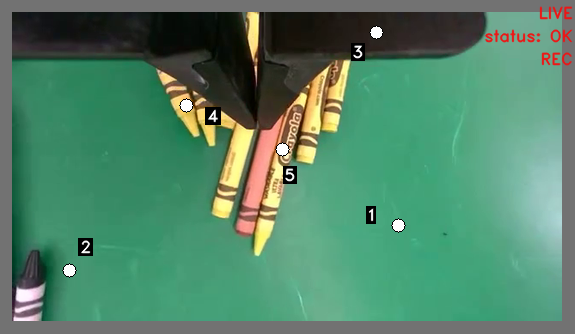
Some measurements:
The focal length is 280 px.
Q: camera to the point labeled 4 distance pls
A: About 12.0 centimeters from the camera.
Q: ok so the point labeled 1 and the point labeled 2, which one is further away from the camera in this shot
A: It would be the point labeled 1.
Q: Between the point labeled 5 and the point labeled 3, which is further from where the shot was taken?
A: The point labeled 5 is deeper.
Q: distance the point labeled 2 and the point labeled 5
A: Roughly 10.9 centimeters.
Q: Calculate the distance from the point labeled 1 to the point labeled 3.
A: About 15.0 centimeters, straight-line.
